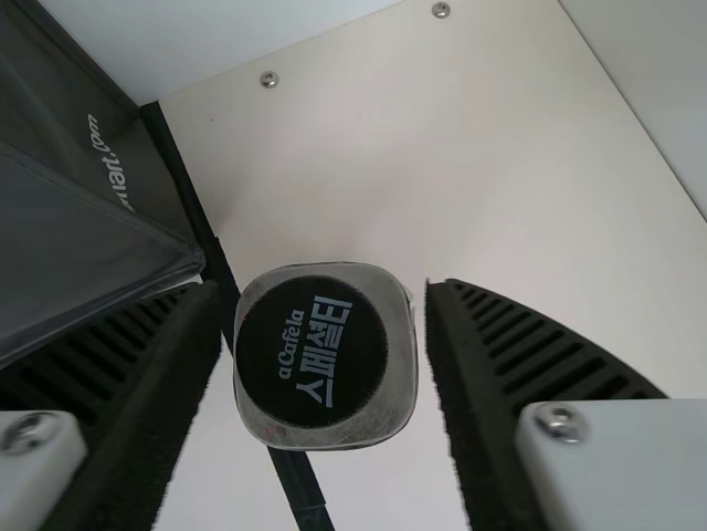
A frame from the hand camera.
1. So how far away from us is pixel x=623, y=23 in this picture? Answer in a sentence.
It's about 0.285 meters away.
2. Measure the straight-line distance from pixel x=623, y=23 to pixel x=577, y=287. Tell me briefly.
About 0.178 meters, straight-line.
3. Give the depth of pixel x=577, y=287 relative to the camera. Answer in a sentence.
That's 0.278 meters.
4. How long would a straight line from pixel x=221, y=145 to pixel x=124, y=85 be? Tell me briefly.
Estimated: 0.072 meters.
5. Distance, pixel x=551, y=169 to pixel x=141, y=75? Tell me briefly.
Estimated: 0.282 meters.
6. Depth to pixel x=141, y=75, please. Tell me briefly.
0.284 meters from the camera.
